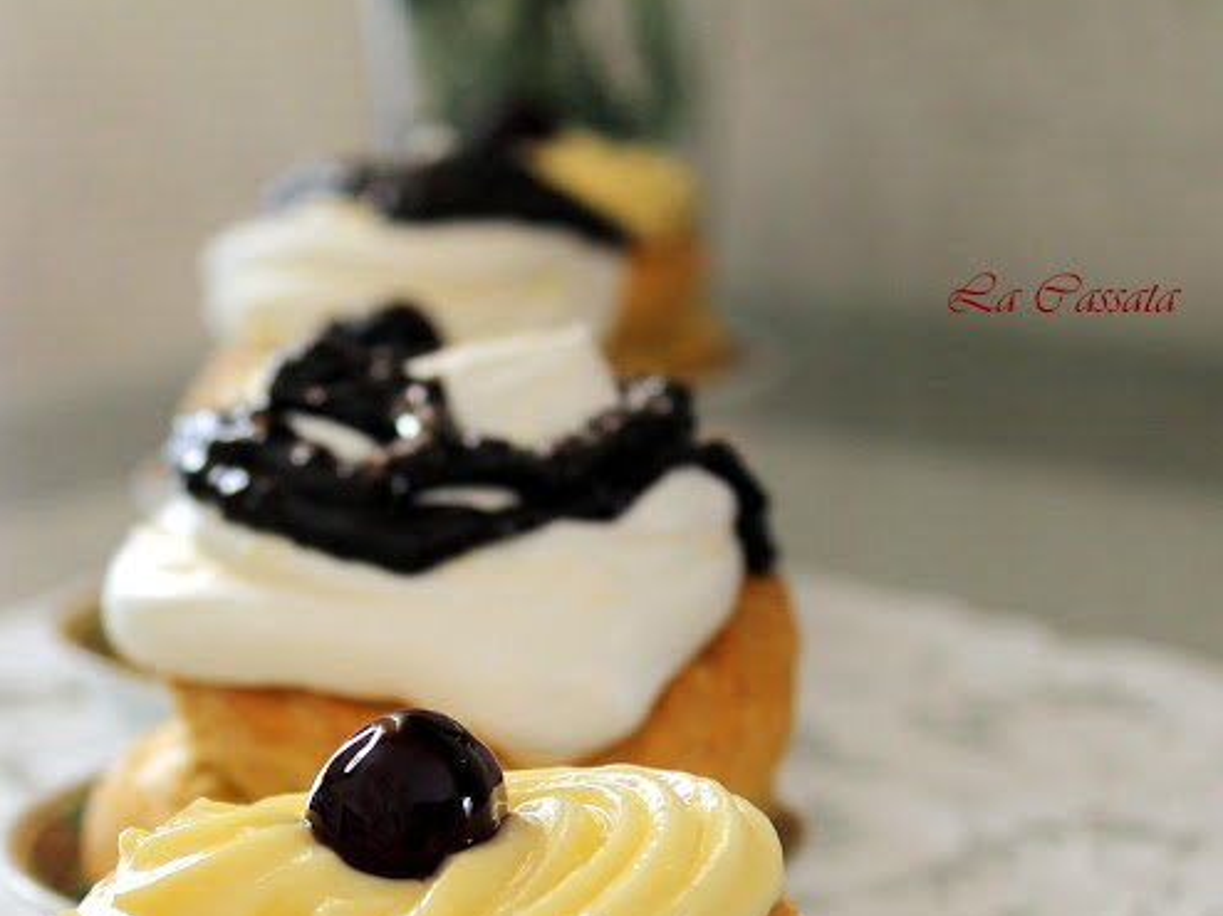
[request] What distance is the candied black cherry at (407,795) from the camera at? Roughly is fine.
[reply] roughly 32 centimetres
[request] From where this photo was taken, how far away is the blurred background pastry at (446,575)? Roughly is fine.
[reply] roughly 48 centimetres
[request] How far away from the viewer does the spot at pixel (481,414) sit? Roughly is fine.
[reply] roughly 50 centimetres
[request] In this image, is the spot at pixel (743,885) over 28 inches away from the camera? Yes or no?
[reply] no
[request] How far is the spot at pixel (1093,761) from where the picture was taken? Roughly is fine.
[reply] roughly 60 centimetres
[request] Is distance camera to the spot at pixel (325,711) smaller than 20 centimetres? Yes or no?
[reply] no
